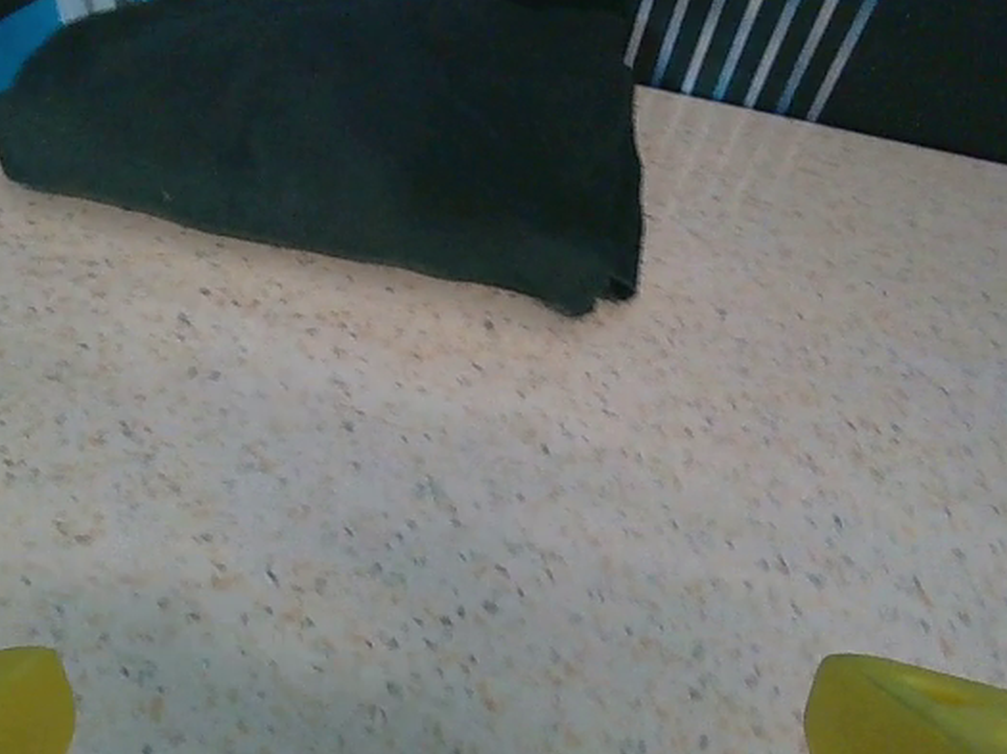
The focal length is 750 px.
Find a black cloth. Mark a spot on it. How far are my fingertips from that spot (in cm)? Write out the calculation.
Where the fingertips would meet: pixel (435, 693), depth ≈ 9.3 cm
Black cloth: pixel (432, 131), depth ≈ 26.0 cm
Forward = object depth - fingertip depth = 26.0 - 9.3 = 16.7 cm
Right of the fingertips ≈ 0.1 cm
Down from the fingertips ≈ -13.5 cm
Straight-line distance = sqrt(forward^2 + right^2 + down^2) = sqrt(16.7^2 + 0.1^2 + (-13.5)^2) = 21.5 cm
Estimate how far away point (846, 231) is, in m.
0.343
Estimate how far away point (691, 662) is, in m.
0.185
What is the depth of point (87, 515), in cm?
19.2
